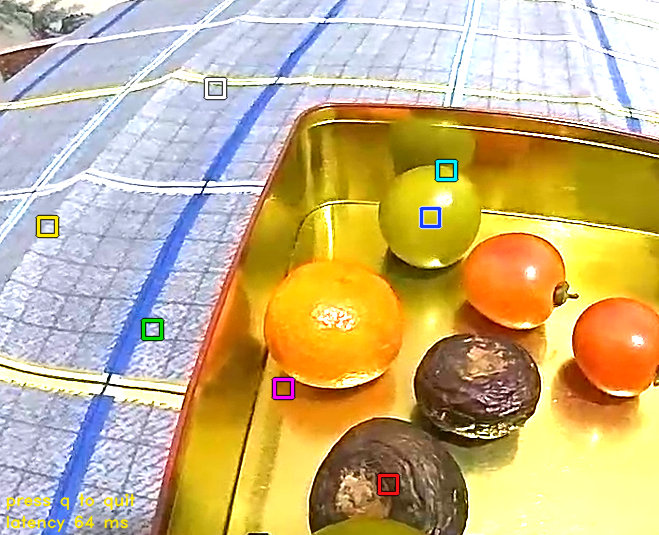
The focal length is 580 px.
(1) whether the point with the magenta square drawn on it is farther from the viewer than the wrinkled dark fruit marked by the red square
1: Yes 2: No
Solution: 1
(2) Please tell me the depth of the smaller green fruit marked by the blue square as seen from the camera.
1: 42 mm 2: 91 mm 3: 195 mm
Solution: 3
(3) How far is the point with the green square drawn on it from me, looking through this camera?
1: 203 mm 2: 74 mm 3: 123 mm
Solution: 1
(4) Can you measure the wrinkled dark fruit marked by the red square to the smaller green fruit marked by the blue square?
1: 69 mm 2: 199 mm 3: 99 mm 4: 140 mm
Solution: 3
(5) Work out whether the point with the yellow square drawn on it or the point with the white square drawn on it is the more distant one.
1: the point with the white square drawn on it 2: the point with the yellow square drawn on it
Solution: 1
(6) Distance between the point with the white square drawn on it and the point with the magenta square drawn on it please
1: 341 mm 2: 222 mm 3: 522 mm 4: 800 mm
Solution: 2
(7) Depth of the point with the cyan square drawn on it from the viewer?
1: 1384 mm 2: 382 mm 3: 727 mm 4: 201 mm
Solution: 4
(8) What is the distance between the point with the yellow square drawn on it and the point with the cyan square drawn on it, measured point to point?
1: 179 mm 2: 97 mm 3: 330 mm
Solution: 1
